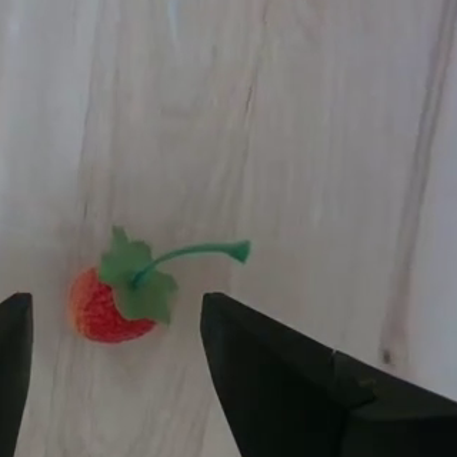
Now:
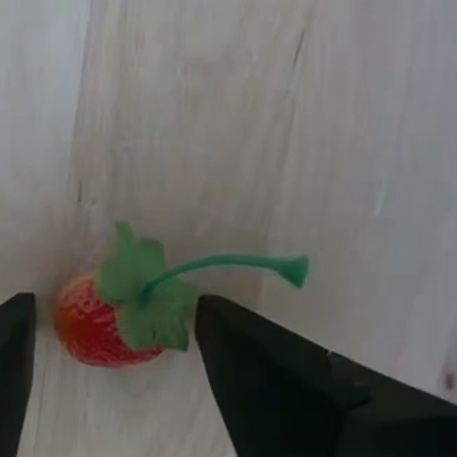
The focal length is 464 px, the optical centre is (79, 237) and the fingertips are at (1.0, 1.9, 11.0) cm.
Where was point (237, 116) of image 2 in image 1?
[204, 149]
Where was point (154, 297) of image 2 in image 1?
[143, 283]
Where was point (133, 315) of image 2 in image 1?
[126, 293]
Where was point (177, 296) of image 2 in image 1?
[162, 281]
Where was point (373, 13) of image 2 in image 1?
[300, 74]
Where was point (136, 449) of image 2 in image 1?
[133, 417]
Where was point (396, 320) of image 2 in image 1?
[337, 304]
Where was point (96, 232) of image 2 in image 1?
[97, 238]
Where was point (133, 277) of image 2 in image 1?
[126, 268]
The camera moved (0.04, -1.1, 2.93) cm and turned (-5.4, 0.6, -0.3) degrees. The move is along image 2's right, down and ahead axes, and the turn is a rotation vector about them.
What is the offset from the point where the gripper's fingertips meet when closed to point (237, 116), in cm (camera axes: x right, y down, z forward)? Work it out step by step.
Match in image 1: (204, 149)
Lens distortion: small
With the camera's turn undone = (204, 149) rotated by (5.4, -0.6, 0.3) degrees = (202, 104)
Disparity in x = 202 - 237 = -35 px
Pixels from centre = 202 - 79 = 123 px
Depth = (focal length * move right - pixels from centre * move ahead) / disparity = (464 * 0.04 - 123 * 2.93) / (-35) = (18.56 - 360.39) / (-35) = -341.83 / (-35) = 9.8 cm
Right of the camera = (x - centre x) * depth / focal length = (237 - 79) * 9.8 / 464 = 3.3 cm
Down from the camera = (y - centre y) * depth / focal length = (116 - 237) * 9.8 / 464 = -2.6 cm
Offset = (right, down, depth) - fingertips = (3.3, -2.6, 9.8) - (1.0, 1.9, 11.0) = (2.3, -4.5, -1.2) cm
If I closed now, would that point be between the fingertips? no
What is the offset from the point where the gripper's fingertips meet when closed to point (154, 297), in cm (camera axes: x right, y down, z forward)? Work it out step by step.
Match in image 1: (143, 283)
Lens distortion: small
With the camera's turn undone = (143, 283) rotated by (5.4, -0.6, 0.3) degrees = (138, 239)
Disparity in y = 239 - 297 = -58 px
Pixels from centre = 239 - 237 = 2 px
Depth = (focal length * move down - pixels from centre * move ahead) / disparity = (464 * (-1.1) - 2 * 2.93) / (-58) = (-510.4 - 5.86) / (-58) = -516.26 / (-58) = 8.9 cm
Right of the camera = (x - centre x) * depth / focal length = (154 - 79) * 8.9 / 464 = 1.4 cm
Down from the camera = (y - centre y) * depth / focal length = (297 - 237) * 8.9 / 464 = 1.2 cm
Offset = (right, down, depth) - fingertips = (1.4, 1.2, 8.9) - (1.0, 1.9, 11.0) = (0.4, -0.7, -2.1) cm
If I closed now, would that point be between the fingertips? maybe
